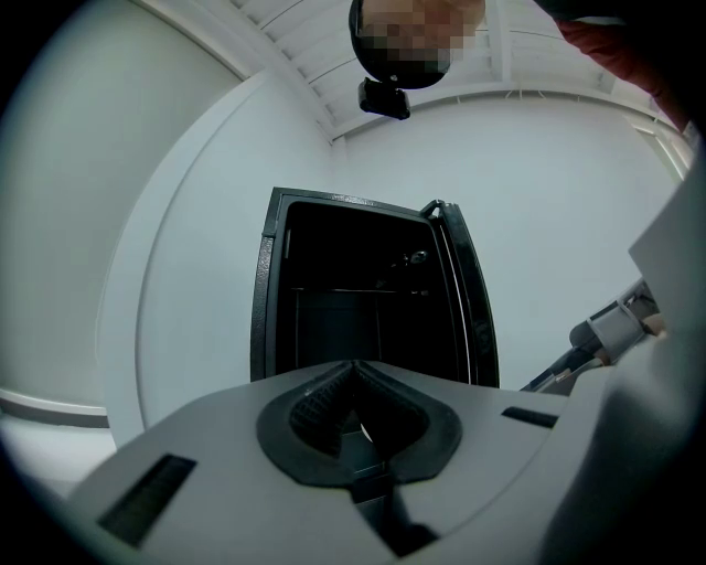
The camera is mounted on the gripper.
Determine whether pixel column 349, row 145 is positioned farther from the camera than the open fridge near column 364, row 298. yes
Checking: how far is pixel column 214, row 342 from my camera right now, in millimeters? 392 millimeters
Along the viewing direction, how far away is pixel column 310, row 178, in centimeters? 87.6 centimeters
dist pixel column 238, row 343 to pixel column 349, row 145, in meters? 1.910 meters
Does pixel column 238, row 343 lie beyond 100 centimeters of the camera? no
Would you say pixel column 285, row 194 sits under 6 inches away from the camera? no
